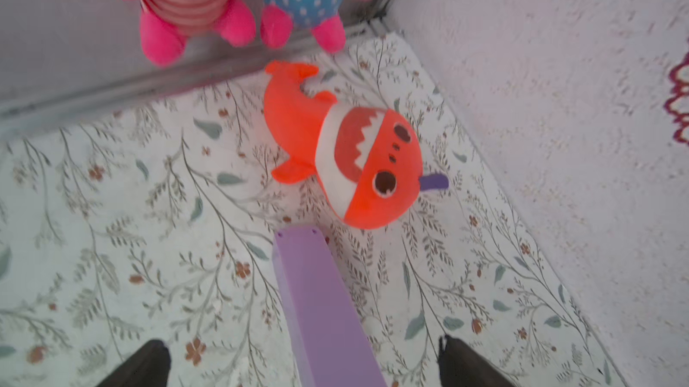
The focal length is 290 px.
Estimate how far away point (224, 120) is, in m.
0.324
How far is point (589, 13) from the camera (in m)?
0.303
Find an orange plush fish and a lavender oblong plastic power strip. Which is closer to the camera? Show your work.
Orange plush fish: at (352, 144), depth ≈ 25.3 cm
Lavender oblong plastic power strip: at (341, 376), depth ≈ 19.5 cm
Comparison: 19.5 < 25.3
Closer to the camera: lavender oblong plastic power strip
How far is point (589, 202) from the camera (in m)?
0.372
